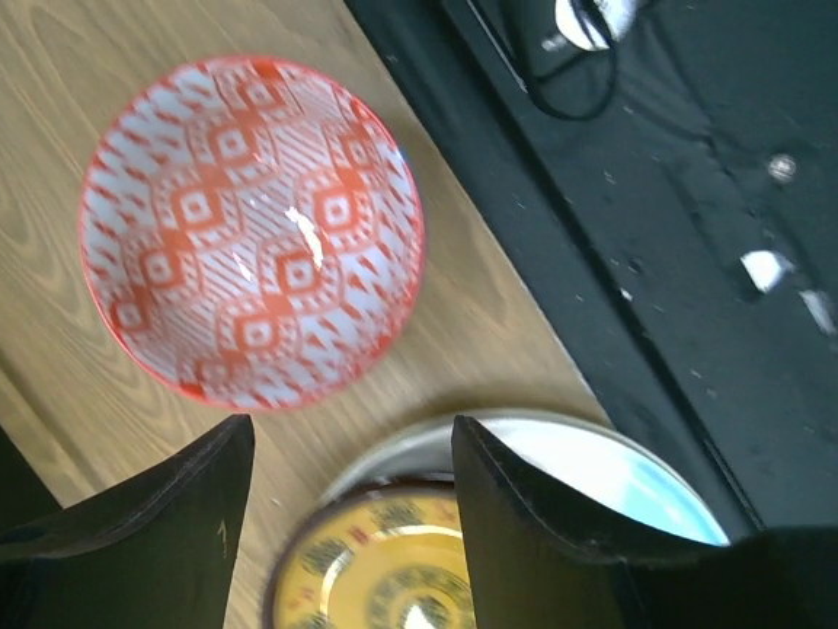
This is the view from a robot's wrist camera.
Query: Exceeds 200mm in width: the red-patterned bowl at pixel (250, 217)? (Y/N)
Result: N
